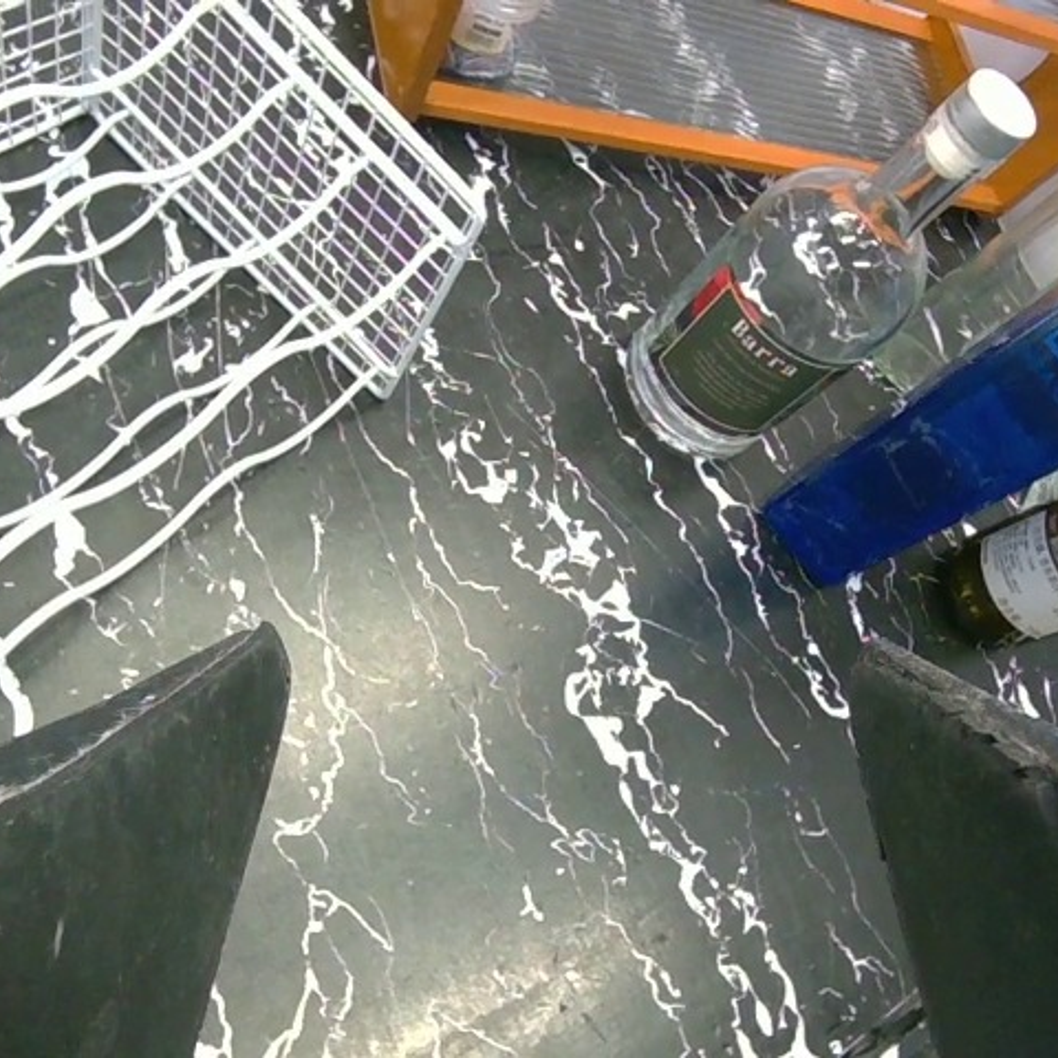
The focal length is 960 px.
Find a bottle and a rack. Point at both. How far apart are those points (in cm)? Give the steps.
Bottle: at (803, 287), depth: about 42.8 cm
Rack: at (770, 87), depth: about 69.6 cm
Gap in the image plane: about 22.2 cm
Depth gap = 69.6 - 42.8 = 26.8 cm
Straight-line distance = sqrt(gap in the image plane^2 + depth gap^2) = sqrt(22.2^2 + 26.8^2) = 34.8 cm
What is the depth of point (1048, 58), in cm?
69.3
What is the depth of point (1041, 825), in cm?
8.9
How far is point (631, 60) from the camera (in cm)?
64.0
